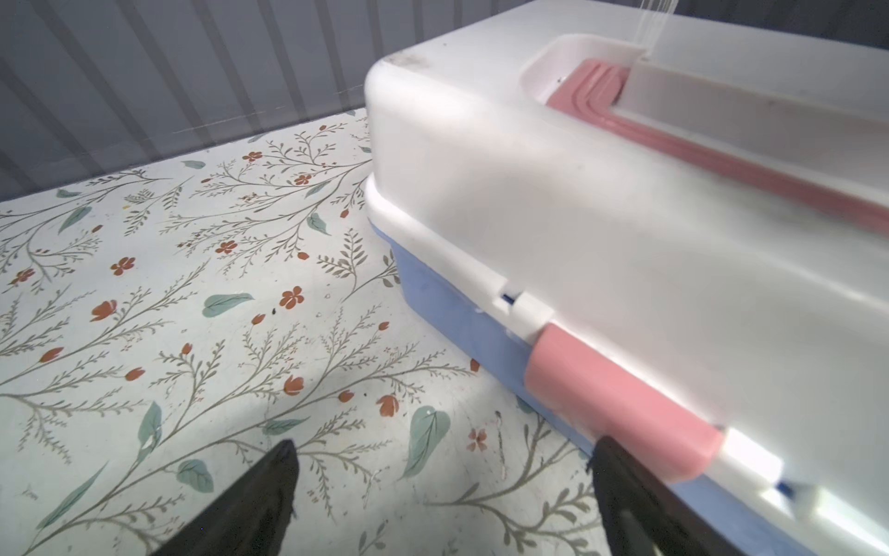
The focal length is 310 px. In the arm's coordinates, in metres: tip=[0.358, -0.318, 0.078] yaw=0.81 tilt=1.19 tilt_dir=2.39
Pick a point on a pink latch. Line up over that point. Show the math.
Pink latch: pixel (579, 383)
Spot straight below the gripper: (447, 498)
Gap right in the image ~ 0.040 m
Gap up in the image ~ 0.013 m
Image right, in the arm's axes = (cos(yaw), sin(yaw)) = (cos(0.81), sin(0.81)) = (0.689, 0.724)
Image up, in the arm's axes = (-sin(yaw), cos(yaw)) = (-0.724, 0.689)
Move = gap right * image right + gap up * image up = 0.040 * (0.689, 0.724) + 0.013 * (-0.724, 0.689) = (0.018, 0.038) m
New position = tip + move = (0.358, -0.318) + (0.018, 0.038) = (0.376, -0.280) m
Distance to move = sqrt(0.018**2 + 0.038**2) = 0.042 m
Lined up already (within 0.02 m)? 0.042 >= 0.02, so no
